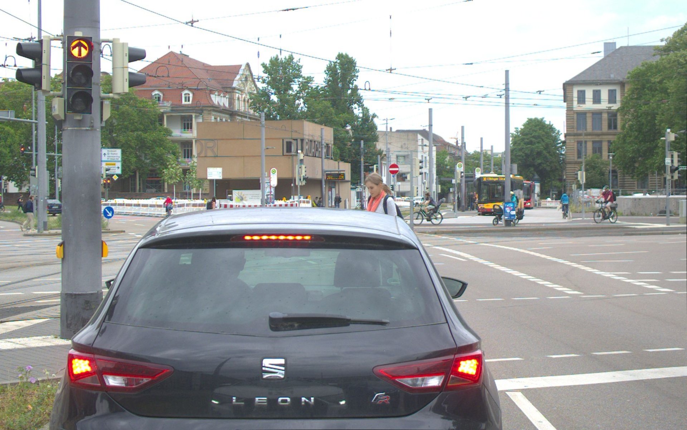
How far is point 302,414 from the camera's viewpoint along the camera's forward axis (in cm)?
419

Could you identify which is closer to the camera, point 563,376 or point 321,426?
point 321,426

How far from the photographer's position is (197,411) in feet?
13.6

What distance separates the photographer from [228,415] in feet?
13.8

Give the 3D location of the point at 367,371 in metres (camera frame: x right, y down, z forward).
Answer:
(0.09, 0.55, 4.26)

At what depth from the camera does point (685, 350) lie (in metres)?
12.9

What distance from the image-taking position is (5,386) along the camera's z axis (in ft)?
29.8

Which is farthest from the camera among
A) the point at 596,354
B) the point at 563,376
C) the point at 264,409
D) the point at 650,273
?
the point at 650,273

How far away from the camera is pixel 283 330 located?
14.0ft

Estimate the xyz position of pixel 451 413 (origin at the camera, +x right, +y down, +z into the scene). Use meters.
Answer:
(0.39, 0.71, 4.34)

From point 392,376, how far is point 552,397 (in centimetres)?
563

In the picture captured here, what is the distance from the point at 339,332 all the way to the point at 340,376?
17 cm

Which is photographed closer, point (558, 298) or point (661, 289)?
point (558, 298)

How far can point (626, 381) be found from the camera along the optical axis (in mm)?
10482

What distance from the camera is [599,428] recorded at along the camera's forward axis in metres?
8.26

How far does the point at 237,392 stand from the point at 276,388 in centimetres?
14

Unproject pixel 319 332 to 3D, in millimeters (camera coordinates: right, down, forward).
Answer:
(-77, 424, 4303)

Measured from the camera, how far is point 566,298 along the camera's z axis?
1956cm

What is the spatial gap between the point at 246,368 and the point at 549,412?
504cm

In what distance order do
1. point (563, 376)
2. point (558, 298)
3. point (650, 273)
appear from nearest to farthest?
point (563, 376), point (558, 298), point (650, 273)

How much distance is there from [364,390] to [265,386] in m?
0.35

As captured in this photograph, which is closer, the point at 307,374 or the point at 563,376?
the point at 307,374

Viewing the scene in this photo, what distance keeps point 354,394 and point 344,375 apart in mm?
86
